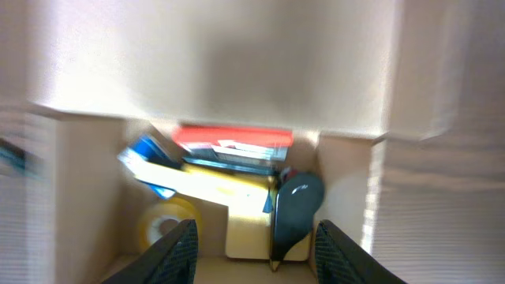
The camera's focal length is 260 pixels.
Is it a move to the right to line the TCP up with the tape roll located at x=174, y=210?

no

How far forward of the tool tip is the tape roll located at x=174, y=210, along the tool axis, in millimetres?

103 mm

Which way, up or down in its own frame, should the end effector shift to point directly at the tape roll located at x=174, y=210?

down

